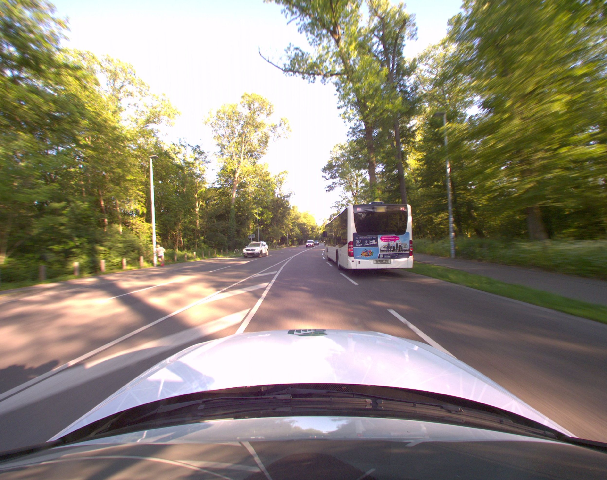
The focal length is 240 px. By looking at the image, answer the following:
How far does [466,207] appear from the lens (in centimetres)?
2139

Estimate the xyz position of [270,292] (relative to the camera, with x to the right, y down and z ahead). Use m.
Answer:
(-1.03, 1.59, 7.31)

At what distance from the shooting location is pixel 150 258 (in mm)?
20756

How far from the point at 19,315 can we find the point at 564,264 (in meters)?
15.5

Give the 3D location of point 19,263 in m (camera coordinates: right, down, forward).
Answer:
(-14.06, 1.16, 11.65)

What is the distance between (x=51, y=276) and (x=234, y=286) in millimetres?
11786

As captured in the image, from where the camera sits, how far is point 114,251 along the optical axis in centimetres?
1641

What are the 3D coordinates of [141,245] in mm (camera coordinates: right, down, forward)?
(-13698, 464, 19939)

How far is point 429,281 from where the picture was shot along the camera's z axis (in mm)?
8313

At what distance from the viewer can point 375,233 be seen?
27.4ft

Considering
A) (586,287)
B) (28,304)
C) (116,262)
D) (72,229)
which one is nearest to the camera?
(586,287)

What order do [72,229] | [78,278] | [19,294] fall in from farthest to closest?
[72,229]
[78,278]
[19,294]

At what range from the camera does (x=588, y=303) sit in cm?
480

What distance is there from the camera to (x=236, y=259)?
22.6m

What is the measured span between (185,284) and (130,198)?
725 inches

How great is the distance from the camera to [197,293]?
7547mm

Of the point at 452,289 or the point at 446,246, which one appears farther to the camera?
the point at 446,246

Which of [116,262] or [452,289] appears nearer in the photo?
[452,289]

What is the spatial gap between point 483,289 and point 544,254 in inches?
165

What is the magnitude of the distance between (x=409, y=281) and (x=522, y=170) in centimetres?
717

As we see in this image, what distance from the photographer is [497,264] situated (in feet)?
34.2

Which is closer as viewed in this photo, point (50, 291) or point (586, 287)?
point (586, 287)

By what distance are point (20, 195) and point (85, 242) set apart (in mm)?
3774
